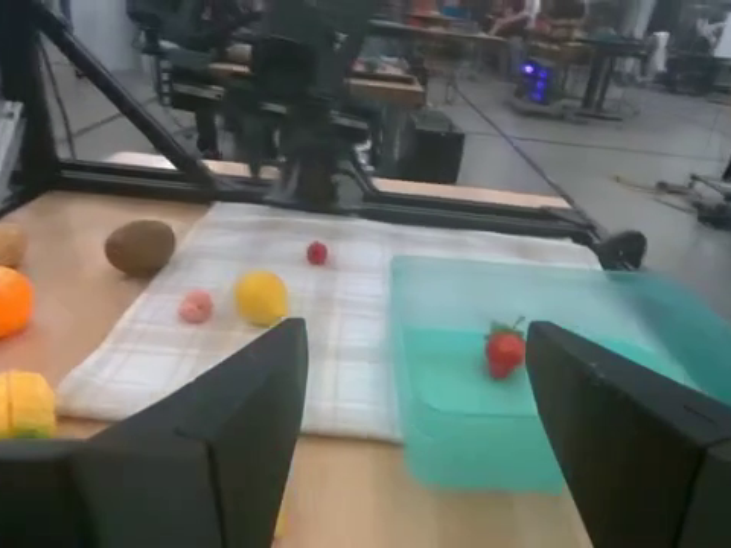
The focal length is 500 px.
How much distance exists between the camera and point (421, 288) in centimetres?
42.6

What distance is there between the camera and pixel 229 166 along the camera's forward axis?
744 mm

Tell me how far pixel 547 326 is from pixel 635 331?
0.416 meters

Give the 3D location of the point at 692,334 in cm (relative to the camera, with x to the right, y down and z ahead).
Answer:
(27.0, 5.0, 40.7)

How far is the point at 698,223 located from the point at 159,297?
3.872m

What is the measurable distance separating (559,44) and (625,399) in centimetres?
566.7

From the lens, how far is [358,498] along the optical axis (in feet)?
0.956

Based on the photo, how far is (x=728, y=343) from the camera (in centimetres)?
36.9

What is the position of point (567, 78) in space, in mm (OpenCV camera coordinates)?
(2065, -2004, 5026)

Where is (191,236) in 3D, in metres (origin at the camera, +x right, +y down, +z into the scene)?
(-0.195, -0.042, 0.552)

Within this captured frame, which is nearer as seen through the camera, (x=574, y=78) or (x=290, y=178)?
(x=290, y=178)

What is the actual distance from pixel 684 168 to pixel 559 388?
5.253 meters

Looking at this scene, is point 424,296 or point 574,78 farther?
point 574,78

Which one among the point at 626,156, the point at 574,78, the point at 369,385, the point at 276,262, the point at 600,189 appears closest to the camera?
the point at 369,385

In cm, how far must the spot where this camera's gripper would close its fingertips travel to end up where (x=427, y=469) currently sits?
20.6

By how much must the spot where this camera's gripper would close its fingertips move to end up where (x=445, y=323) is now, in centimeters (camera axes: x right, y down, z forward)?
(6.1, 2.6, 33.5)

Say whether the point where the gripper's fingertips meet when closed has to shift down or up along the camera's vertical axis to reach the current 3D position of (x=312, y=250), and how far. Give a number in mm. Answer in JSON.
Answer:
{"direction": "up", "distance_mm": 43}

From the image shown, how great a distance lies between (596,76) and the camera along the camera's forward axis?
197.52 inches

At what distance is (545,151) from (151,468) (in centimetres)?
495.6

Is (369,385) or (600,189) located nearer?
(369,385)

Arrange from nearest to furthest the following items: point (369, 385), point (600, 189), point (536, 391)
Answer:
1. point (536, 391)
2. point (369, 385)
3. point (600, 189)

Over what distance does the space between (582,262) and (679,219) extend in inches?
135.54

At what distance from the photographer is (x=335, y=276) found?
0.510m

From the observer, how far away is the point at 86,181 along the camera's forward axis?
64.1 centimetres

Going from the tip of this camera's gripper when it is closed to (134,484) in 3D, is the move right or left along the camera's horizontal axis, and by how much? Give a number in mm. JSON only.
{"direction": "left", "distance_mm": 31}

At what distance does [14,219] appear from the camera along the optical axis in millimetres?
557

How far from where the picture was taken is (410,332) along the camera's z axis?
437 mm
